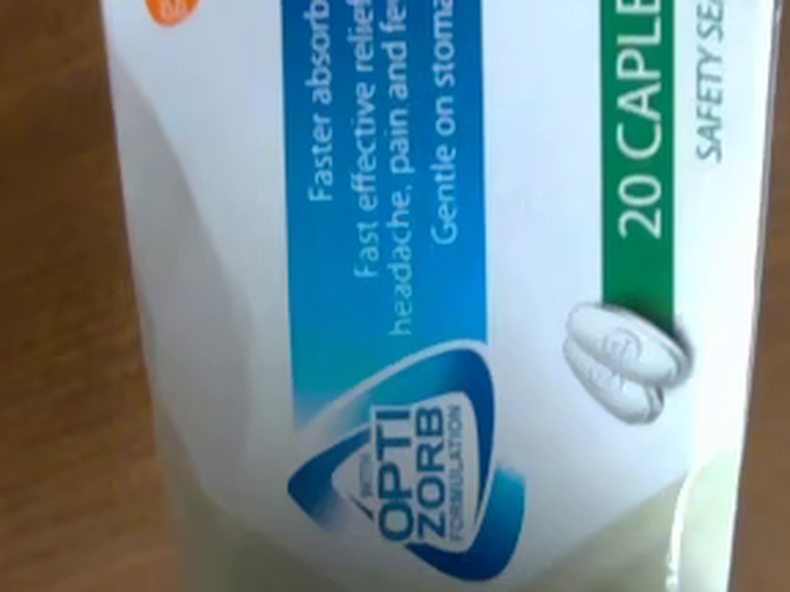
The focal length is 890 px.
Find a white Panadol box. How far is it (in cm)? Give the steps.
Pixel: (443, 75)
Endpoints: (149, 364), (749, 346)
Size in the image = sqrt((749 - 149)^2 + (364 - 346)^2) = 600 px
Real size ≈ 4.8 cm
Distance = focal length * real size / size in the image = 890 * 4.8 / 600 = 7.1 cm
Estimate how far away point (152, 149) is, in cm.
6.9
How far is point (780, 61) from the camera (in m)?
0.177
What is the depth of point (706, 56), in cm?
6.5
